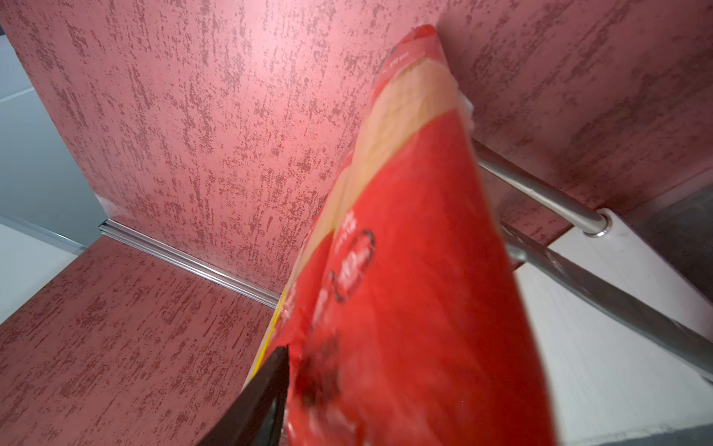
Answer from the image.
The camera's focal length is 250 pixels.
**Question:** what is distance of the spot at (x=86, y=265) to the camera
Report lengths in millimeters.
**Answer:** 699 mm.

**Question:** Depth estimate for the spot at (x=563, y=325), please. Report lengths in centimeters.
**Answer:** Around 29.8 cm.

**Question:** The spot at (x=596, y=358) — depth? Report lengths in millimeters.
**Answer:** Depth: 257 mm.

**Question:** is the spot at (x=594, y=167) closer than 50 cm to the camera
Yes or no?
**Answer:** yes

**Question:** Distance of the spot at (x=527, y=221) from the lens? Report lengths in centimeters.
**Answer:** That's 40.7 cm.

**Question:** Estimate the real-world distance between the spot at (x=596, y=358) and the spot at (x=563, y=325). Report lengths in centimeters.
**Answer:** Somewhere around 4.3 cm.

